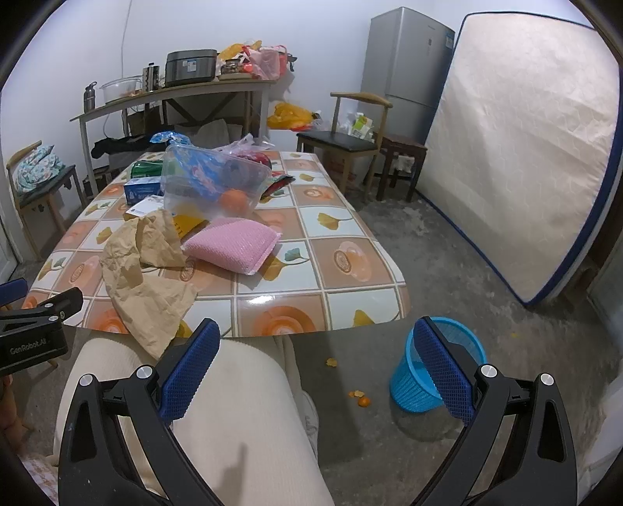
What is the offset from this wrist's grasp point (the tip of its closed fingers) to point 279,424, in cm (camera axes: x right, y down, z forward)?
(-3.8, 12.3, 5.6)

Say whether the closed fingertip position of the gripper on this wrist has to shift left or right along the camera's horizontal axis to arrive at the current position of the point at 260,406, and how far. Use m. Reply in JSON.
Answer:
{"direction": "left", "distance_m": 0.056}

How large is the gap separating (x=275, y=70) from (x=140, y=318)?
1.248 meters

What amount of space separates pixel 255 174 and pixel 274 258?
13.9cm

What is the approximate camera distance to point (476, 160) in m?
1.245

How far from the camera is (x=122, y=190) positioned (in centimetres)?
42.4

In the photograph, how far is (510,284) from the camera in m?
1.056

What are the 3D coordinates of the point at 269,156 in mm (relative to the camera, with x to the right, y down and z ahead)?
(-146, -298, 657)

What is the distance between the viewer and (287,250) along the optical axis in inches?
12.83

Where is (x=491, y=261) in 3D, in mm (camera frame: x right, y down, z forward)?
(1060, 28, 1194)

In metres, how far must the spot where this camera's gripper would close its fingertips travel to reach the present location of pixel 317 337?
0.674

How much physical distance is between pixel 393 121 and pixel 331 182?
1.629 m

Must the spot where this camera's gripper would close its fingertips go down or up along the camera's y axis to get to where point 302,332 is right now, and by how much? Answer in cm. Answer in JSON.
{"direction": "down", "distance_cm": 4.5}

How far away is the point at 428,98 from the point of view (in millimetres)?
1575

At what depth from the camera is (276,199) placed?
17.39 inches

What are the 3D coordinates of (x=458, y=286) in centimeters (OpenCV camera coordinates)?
(69.4, 14.7, 103.4)

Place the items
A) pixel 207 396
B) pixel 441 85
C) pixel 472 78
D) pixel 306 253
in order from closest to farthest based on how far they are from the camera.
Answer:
pixel 207 396
pixel 306 253
pixel 472 78
pixel 441 85

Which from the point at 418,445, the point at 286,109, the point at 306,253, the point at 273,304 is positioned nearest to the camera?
the point at 273,304

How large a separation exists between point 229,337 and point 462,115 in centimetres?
192.4

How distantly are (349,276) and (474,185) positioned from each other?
4.852 ft

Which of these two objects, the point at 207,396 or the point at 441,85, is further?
the point at 441,85

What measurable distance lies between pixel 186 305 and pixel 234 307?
55mm

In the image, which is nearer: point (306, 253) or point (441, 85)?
point (306, 253)

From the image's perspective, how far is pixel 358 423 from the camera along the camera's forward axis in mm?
548

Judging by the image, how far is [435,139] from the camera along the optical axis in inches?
62.99

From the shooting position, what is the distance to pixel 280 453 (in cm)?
16.1

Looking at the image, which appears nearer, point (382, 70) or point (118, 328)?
point (118, 328)
